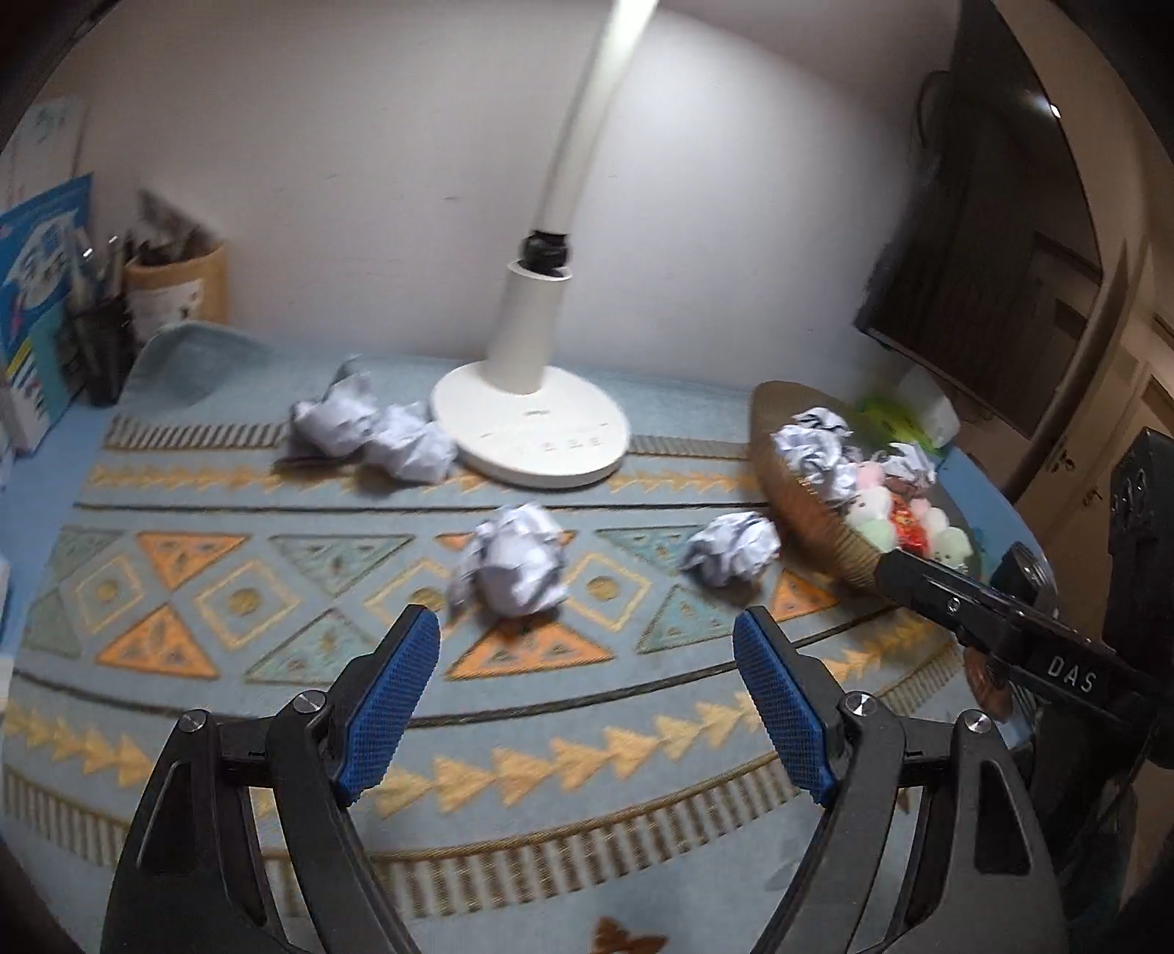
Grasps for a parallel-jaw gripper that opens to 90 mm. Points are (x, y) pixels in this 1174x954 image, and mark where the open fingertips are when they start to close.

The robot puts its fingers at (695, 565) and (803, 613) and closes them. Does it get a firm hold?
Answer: No

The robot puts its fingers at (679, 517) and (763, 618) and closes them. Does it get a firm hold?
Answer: Yes

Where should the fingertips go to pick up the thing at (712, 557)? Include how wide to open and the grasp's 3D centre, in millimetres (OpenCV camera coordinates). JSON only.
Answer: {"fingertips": [[682, 526], [767, 592]], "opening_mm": 71, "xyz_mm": [92, 45, 278]}

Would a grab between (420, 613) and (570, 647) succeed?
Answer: No

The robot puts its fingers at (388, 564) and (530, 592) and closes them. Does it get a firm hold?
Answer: No

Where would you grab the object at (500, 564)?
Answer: [[442, 556], [577, 591]]

